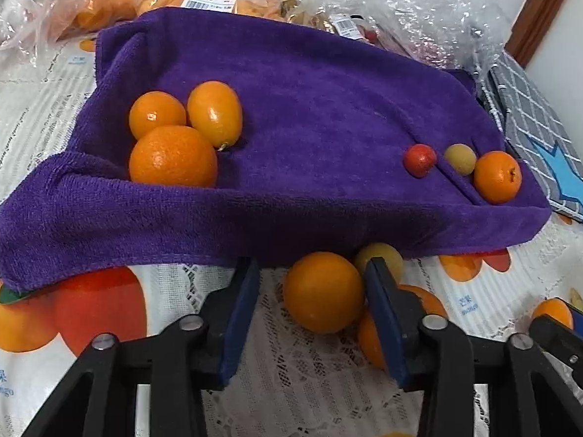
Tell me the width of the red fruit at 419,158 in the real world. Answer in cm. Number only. 2.1
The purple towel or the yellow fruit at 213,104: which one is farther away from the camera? purple towel
